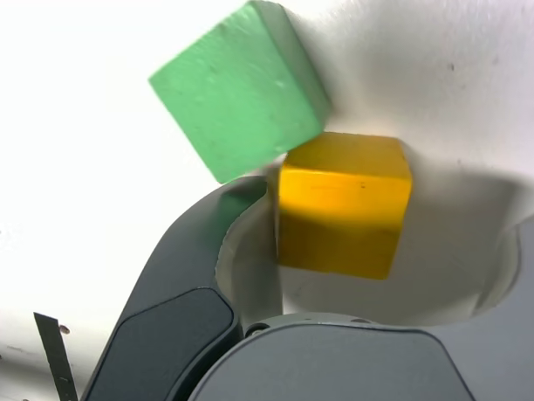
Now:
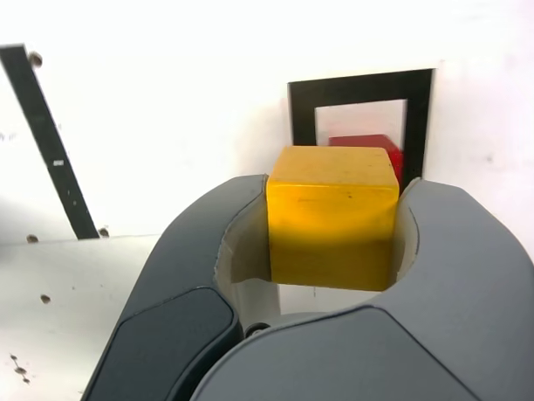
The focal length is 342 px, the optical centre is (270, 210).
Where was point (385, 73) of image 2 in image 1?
out of view
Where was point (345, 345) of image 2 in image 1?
on the gripper
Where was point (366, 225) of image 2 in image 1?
moved
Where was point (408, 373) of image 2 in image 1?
on the gripper
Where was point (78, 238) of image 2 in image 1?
out of view
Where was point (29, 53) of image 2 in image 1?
[60, 324]
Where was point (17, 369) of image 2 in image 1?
out of view
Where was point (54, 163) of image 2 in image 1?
[60, 378]
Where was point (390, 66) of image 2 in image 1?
out of view
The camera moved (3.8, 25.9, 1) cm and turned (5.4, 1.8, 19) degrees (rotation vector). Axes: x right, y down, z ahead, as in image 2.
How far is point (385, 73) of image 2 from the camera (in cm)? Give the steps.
In image 1: out of view, so can't triangulate
Depth ≈ 22.6 cm
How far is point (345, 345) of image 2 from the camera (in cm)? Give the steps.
In image 1: it moves with the camera, so can't triangulate
Depth ≈ 5.7 cm
